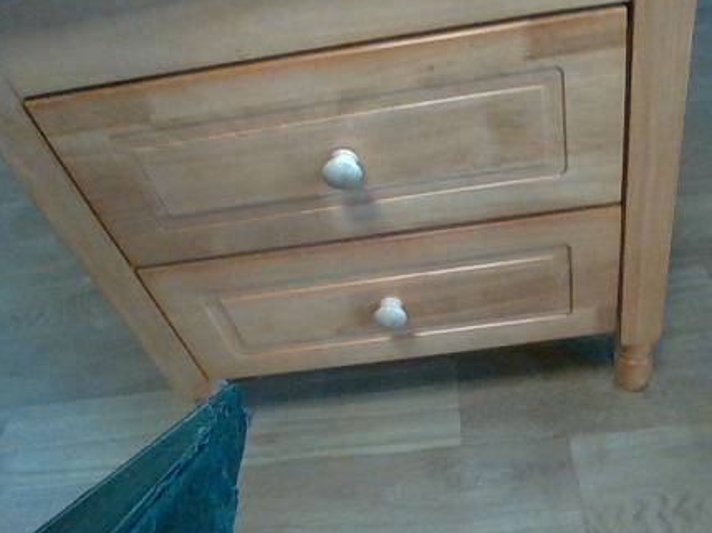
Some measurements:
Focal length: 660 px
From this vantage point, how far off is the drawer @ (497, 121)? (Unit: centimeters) 42.6
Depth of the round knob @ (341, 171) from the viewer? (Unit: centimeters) 42.7
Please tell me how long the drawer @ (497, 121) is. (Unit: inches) 14.6
